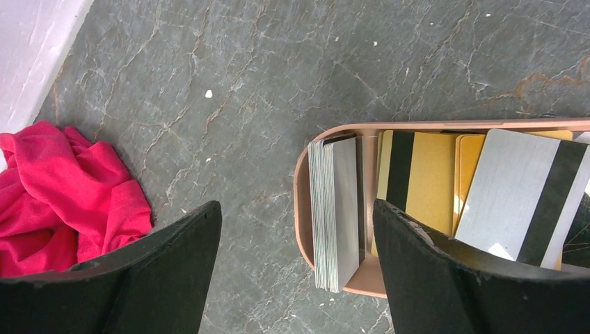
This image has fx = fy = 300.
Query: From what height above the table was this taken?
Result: approximately 20.8 cm
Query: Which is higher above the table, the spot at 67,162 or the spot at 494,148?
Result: the spot at 67,162
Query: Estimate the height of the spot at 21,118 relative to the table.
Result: approximately 0.0 cm
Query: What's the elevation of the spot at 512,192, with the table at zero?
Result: approximately 2.1 cm
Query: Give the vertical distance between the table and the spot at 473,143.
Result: approximately 2.3 cm
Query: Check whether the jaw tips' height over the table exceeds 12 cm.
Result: no
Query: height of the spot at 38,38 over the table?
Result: approximately 1.5 cm
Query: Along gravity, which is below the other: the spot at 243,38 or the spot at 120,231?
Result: the spot at 243,38
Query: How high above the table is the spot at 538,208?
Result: approximately 1.8 cm
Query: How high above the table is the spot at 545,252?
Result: approximately 1.6 cm
